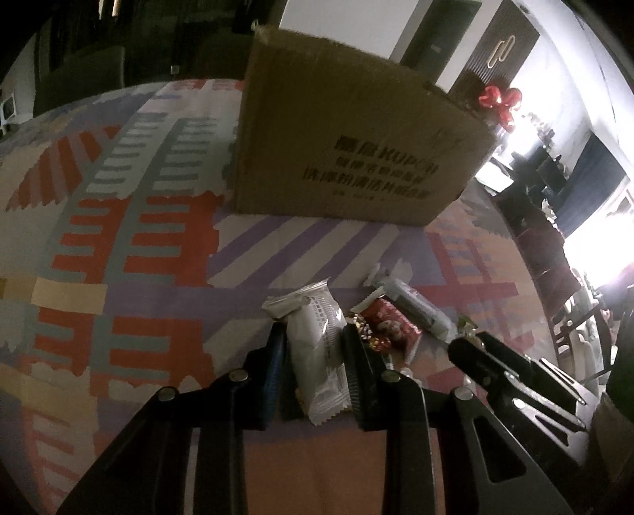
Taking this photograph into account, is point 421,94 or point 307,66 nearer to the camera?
point 307,66

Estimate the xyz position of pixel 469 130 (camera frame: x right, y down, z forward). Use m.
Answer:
(0.132, -0.117, 0.150)

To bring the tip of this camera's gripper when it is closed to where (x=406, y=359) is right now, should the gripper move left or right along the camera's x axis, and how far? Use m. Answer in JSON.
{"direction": "right", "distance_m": 0.075}

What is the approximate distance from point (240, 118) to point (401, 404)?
0.571 ft

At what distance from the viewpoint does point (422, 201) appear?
0.234 metres

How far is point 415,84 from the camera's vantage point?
0.116 metres

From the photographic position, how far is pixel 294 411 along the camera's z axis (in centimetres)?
14.2

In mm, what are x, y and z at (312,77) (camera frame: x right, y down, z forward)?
(-1, -112, 110)

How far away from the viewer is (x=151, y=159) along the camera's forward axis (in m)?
0.218

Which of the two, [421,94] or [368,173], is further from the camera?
[368,173]

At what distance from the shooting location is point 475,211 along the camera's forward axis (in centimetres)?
37.7

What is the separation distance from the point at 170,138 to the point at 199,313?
0.246 metres

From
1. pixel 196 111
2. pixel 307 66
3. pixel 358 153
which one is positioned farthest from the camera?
pixel 196 111

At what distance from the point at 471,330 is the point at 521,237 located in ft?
1.704

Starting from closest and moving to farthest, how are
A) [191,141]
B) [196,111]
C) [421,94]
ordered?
[421,94], [191,141], [196,111]

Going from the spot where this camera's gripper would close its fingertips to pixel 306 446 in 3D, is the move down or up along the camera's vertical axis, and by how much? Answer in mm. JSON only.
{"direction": "down", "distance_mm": 83}

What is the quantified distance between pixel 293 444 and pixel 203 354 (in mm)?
85

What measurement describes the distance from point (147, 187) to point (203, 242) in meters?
0.100

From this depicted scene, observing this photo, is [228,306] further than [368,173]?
No

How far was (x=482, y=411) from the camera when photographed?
0.177ft

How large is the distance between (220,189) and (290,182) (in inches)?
3.24

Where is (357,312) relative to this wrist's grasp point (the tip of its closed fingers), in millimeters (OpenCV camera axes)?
(34, -1, 54)

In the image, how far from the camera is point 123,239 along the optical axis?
163mm

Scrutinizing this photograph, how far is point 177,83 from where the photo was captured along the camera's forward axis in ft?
1.141

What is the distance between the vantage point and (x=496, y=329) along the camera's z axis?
0.783ft

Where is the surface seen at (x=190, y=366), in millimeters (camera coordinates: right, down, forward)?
(-82, 64, 138)

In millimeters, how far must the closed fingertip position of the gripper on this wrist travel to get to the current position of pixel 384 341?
70
